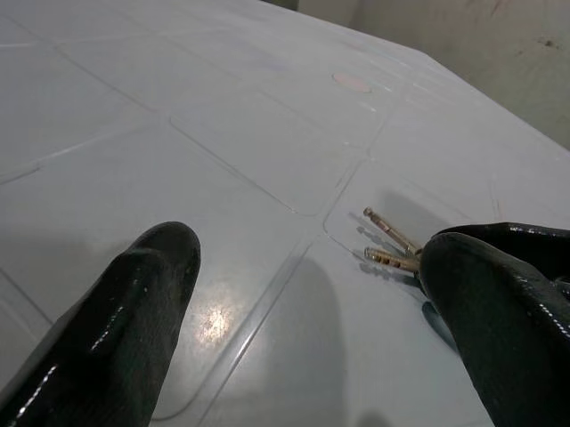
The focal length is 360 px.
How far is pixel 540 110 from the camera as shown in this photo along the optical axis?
2.902 feet

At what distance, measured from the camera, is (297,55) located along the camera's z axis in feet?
1.444

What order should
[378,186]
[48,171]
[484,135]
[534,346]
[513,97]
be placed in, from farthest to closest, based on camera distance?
[513,97]
[484,135]
[378,186]
[48,171]
[534,346]

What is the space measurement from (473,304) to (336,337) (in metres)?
0.060

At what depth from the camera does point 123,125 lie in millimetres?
194

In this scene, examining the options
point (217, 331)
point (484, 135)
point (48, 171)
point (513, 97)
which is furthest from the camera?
point (513, 97)

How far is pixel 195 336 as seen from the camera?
0.112m

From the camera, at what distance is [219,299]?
4.96 inches

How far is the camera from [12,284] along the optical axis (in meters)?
0.105

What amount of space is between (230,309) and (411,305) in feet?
0.258

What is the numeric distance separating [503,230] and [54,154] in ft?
0.662

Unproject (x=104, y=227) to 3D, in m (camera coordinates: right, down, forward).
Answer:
(-0.069, 0.005, 0.134)

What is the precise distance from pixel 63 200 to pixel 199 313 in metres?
0.071

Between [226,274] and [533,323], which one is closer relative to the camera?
[533,323]

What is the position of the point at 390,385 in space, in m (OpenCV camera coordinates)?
(0.034, 0.058, 0.120)

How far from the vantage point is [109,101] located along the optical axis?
21.0 centimetres

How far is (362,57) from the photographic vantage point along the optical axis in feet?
1.865

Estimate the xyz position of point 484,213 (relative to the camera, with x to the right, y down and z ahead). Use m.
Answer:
(0.136, 0.000, 0.251)

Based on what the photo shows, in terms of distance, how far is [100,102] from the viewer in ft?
0.674

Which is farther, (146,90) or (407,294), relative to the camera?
(146,90)

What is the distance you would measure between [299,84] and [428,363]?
0.937 ft

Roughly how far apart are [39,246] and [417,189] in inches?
8.47

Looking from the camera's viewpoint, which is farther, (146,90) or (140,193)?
(146,90)
